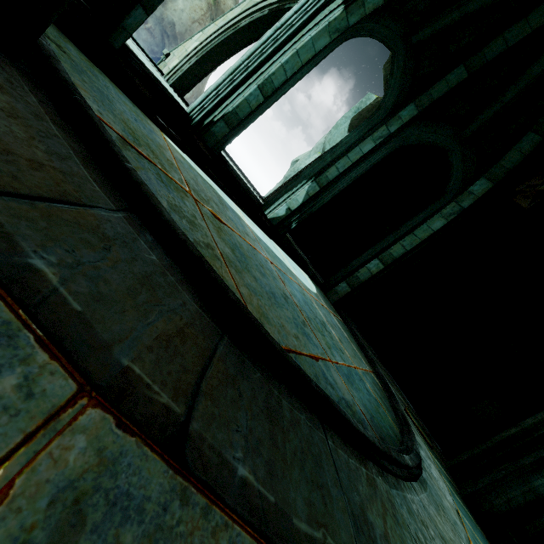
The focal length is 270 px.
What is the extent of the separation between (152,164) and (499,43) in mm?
9034

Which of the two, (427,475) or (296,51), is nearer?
(427,475)

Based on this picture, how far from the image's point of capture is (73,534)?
41cm

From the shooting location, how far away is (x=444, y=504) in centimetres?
294

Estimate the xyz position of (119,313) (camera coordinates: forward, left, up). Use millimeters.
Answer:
(772, 433, -117)

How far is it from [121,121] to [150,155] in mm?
319

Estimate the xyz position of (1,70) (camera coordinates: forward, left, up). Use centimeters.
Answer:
(106, 105, 78)

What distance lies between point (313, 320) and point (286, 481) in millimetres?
2955

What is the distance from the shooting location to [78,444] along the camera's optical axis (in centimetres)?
49

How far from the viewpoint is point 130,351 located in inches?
28.3

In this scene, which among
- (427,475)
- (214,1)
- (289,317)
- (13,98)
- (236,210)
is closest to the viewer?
(13,98)

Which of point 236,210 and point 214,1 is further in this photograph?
point 214,1

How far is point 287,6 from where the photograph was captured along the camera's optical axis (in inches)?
297

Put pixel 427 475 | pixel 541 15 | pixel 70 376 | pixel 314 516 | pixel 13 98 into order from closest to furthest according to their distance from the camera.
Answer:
pixel 70 376
pixel 314 516
pixel 13 98
pixel 427 475
pixel 541 15

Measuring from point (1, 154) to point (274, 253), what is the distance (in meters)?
4.11

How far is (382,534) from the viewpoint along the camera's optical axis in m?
1.27

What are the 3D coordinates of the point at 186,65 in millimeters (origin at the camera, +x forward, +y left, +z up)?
(8992, 2824, 6814)

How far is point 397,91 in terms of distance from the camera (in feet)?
26.6

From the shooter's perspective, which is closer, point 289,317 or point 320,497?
point 320,497

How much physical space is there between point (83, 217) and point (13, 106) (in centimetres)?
51

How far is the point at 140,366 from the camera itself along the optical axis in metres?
0.72

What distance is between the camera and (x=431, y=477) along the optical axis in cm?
335

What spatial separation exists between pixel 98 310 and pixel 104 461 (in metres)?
0.36
